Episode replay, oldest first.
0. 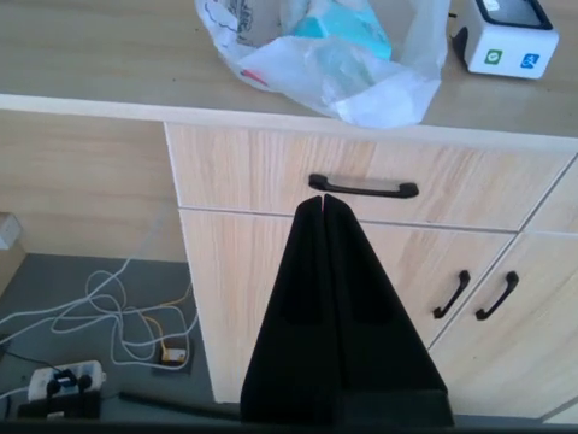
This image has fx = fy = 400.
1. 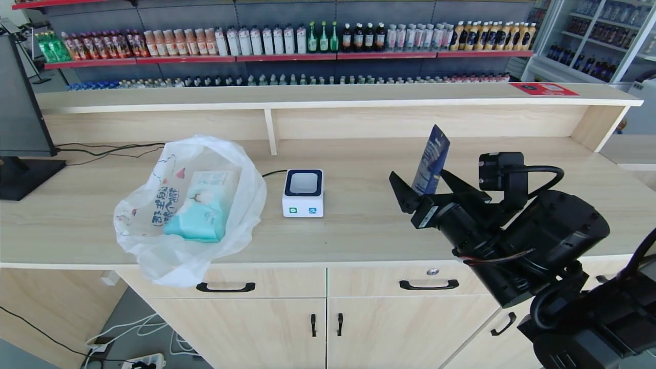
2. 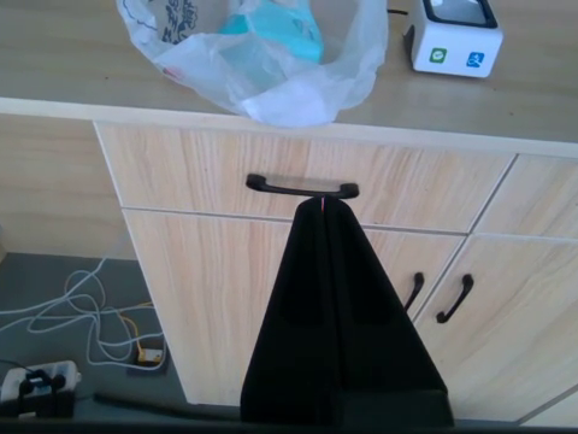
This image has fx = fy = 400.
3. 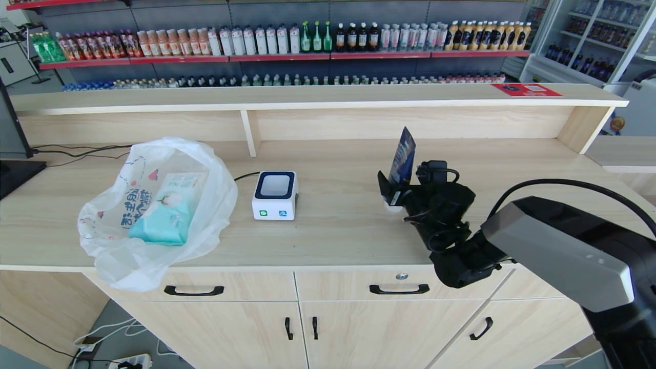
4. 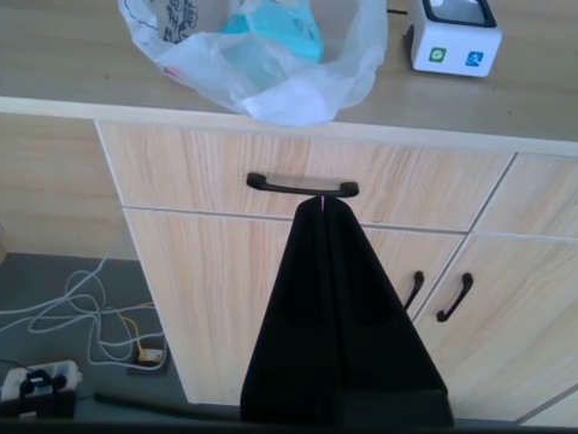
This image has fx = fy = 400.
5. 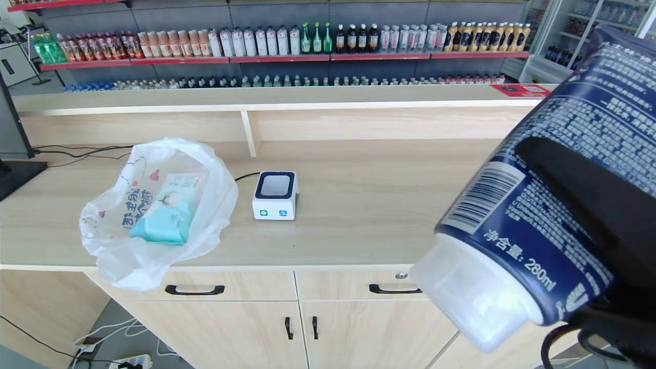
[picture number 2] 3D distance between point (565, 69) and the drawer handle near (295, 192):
344 millimetres.
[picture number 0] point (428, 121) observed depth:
391 millimetres.
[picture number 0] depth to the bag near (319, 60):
323 millimetres.
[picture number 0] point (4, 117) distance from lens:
1011 millimetres.
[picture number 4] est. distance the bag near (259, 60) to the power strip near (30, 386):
1206 millimetres.
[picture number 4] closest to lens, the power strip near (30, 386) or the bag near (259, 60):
The bag.
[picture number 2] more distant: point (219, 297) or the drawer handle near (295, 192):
Point (219, 297).
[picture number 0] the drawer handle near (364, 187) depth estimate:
479 millimetres.
